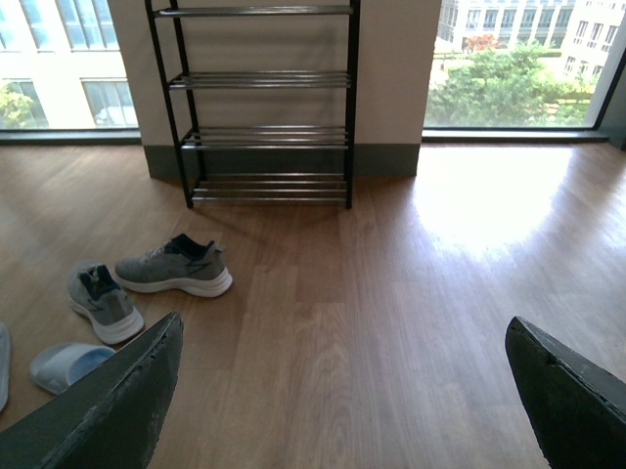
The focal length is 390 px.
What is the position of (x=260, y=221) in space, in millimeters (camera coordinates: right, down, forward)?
(-150, -51, 1113)

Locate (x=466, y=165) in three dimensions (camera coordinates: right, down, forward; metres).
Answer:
(0.577, -0.279, 1.466)

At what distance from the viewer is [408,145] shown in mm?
1273

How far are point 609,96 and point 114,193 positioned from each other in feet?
6.084

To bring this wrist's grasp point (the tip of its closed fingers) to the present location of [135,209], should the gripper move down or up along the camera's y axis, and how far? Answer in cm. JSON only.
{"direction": "up", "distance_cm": 11.1}

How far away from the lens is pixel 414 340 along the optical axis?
74.7 cm

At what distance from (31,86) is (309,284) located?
1474mm

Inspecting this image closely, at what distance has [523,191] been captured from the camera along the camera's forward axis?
128.8 centimetres

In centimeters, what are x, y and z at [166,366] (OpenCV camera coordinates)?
(-3.3, 2.9, 8.7)

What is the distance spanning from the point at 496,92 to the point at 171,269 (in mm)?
1458

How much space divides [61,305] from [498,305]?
3.037 feet

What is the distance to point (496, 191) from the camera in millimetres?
1290

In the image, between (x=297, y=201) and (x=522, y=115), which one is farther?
(x=522, y=115)

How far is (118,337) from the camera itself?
714mm

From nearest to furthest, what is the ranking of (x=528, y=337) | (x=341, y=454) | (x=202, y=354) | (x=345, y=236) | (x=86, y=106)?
(x=528, y=337), (x=341, y=454), (x=202, y=354), (x=345, y=236), (x=86, y=106)

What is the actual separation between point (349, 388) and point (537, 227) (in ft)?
2.519

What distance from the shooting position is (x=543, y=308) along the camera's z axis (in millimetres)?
810

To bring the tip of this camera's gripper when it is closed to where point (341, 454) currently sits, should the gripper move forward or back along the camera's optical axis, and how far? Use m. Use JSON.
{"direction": "forward", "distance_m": 0.470}

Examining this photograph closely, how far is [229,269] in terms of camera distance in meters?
0.926

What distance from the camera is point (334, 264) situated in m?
0.943

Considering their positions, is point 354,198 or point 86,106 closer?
point 354,198

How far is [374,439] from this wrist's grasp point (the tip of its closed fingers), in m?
0.572

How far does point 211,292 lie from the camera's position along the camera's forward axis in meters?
0.811

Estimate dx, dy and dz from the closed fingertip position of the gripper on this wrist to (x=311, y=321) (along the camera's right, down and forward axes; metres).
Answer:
(-0.011, 0.144, 0.686)

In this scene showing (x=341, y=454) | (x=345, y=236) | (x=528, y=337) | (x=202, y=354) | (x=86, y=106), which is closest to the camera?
(x=528, y=337)

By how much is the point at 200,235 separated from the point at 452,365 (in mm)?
691

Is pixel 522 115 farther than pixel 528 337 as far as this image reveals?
Yes
